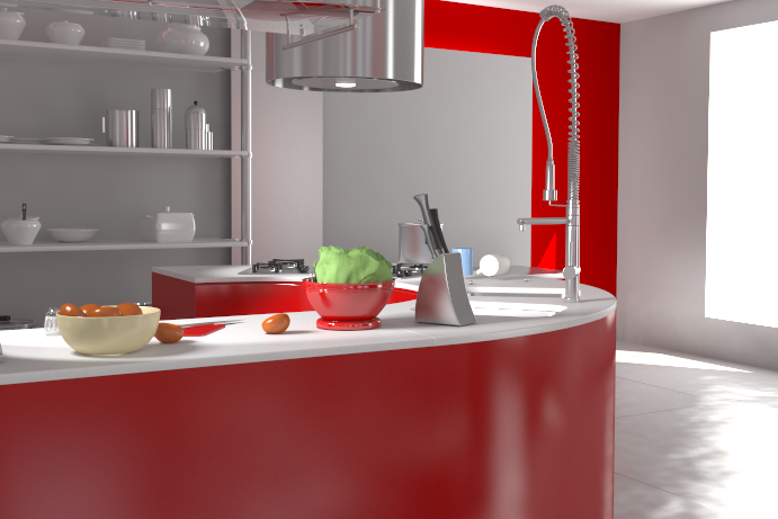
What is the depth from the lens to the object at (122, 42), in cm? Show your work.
Edges: (104, 42), (145, 45)
True size across the line of sight ≈ 22.6 cm
Size in pixels = √((145 − 104)² + (45 − 42)²) = 41 px
Focal length ≈ 1000 px
Depth = focal length × true size / size in pixels = 1000 × 22.6 / 41 = 551.2 cm
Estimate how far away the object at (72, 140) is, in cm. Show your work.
Edges: (45, 139), (93, 141)
True size across the line of sight ≈ 25.2 cm
Size in pixels = √((93 − 45)² + (141 − 139)²) = 48 px
Depth = focal length × true size / size in pixels = 1000 × 25.2 / 48 = 525.0 cm
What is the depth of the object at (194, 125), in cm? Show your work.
Edges: (195, 101), (195, 149)
True size across the line of sight ≈ 26.8 cm
Size in pixels = 149 − 101 = 48 px
Depth = focal length × true size / size in pixels = 1000 × 26.8 / 48 = 558.3 cm
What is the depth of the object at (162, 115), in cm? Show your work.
Edges: (161, 88), (162, 149)
True size across the line of sight ≈ 33.4 cm
Size in pixels = √((162 − 161)² + (149 − 88)²) = 61 px
Depth = focal length × true size / size in pixels = 1000 × 33.4 / 61 = 547.5 cm
